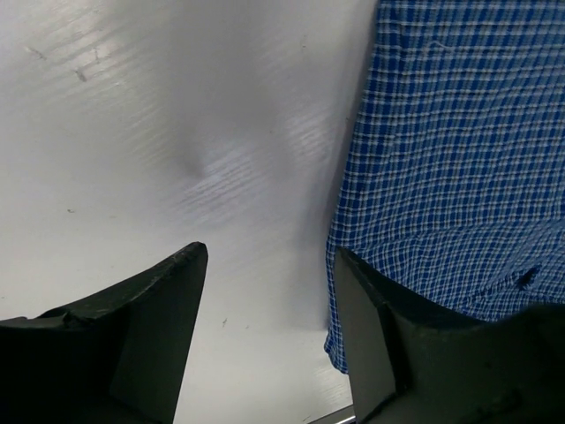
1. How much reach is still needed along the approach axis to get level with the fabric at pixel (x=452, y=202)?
2.2 inches
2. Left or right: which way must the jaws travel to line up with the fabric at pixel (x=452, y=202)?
Right
